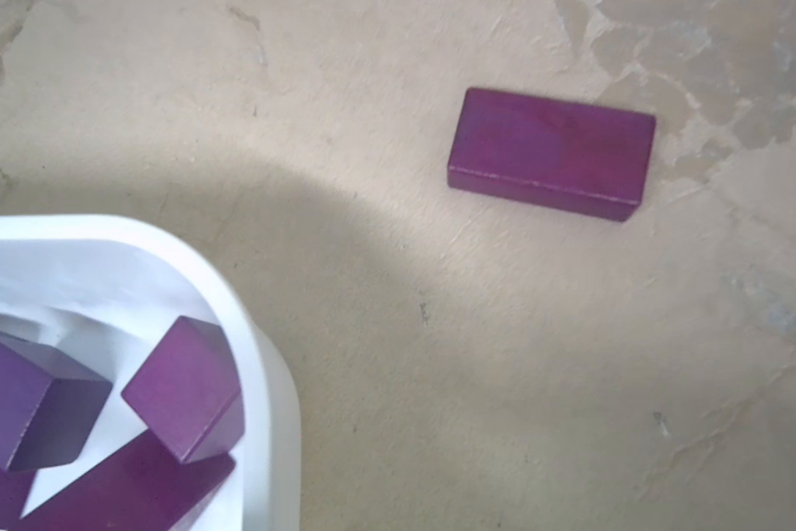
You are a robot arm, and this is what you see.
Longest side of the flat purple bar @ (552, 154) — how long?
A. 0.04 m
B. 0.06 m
B. 0.06 m
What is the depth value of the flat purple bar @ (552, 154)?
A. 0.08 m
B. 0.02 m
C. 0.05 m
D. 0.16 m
D. 0.16 m
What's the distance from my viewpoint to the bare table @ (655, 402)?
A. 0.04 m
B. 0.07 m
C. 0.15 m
C. 0.15 m
